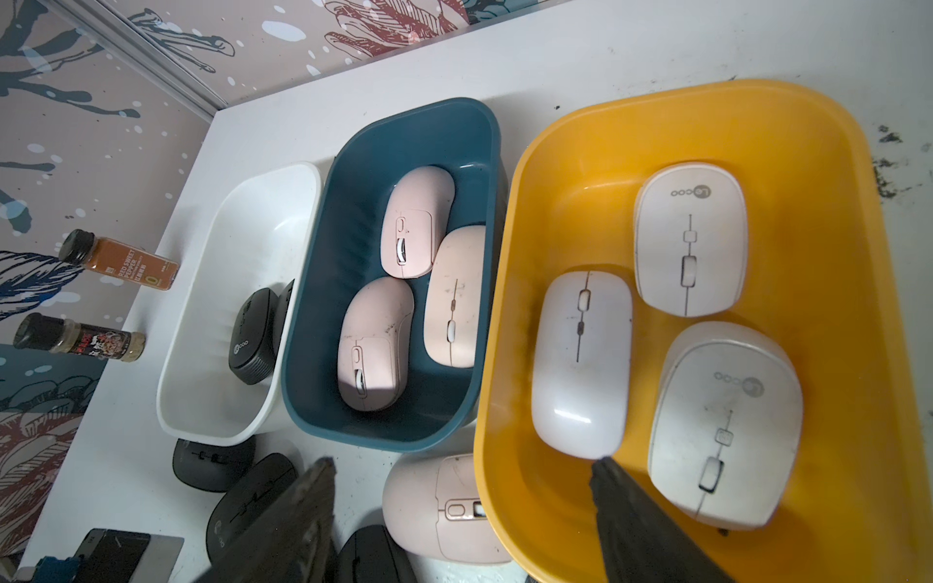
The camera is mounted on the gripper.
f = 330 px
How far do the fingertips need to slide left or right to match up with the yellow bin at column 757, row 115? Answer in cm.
15.9 right
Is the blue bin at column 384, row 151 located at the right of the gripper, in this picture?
No
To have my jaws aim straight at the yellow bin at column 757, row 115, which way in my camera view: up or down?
up
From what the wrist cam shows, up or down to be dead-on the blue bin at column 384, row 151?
up
